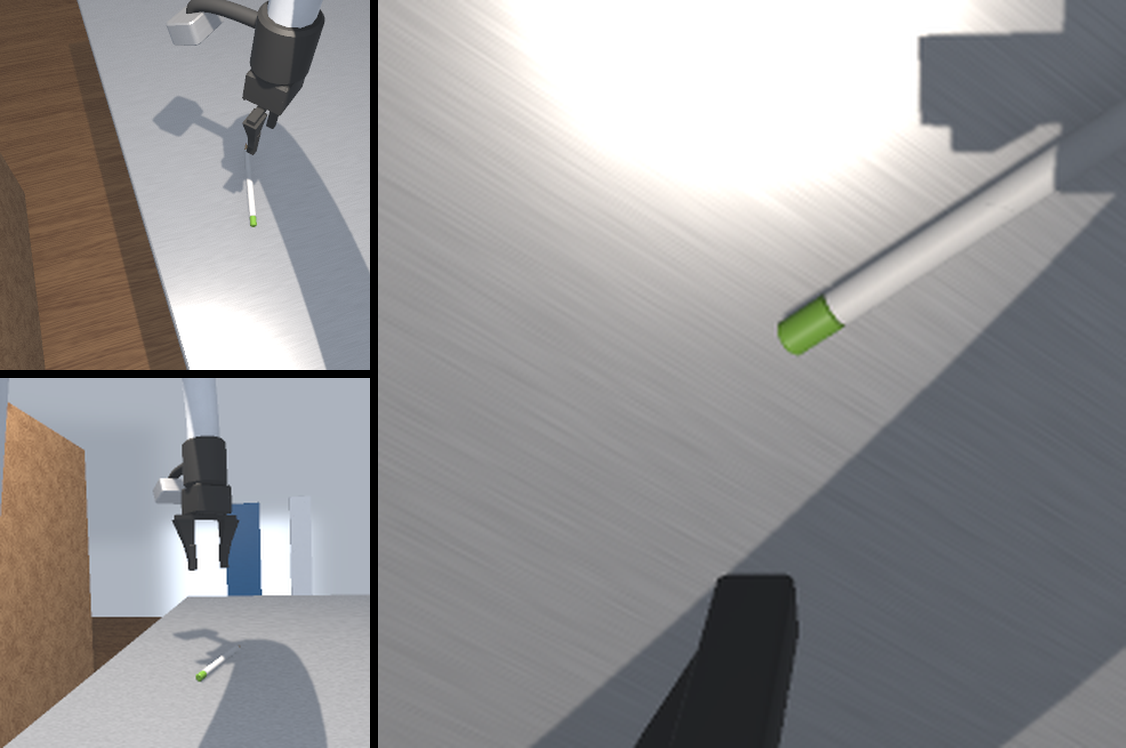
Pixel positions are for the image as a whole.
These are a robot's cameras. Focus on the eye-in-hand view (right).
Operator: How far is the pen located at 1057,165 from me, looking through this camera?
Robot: 8.6 inches.
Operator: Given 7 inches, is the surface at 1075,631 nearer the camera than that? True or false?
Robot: False.
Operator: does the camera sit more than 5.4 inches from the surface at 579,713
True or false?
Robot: True.
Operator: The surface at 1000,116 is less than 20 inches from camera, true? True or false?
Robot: True.
